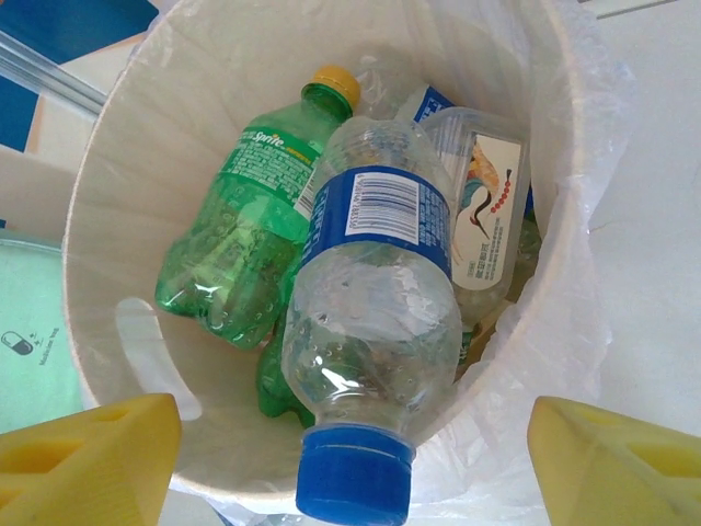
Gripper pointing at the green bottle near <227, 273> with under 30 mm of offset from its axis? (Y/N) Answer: N
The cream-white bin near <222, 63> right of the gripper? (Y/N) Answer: N
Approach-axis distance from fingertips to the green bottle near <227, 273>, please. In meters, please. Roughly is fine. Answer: Around 0.12 m to go.
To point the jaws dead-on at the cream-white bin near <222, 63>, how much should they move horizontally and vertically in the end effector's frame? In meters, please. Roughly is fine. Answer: You'd move 0.08 m left and 0.06 m up.
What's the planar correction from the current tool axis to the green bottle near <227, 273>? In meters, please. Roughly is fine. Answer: The gripper should go 0.06 m left and 0.03 m down.
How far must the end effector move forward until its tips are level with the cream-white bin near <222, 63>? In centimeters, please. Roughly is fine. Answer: About 21 cm along the axis.
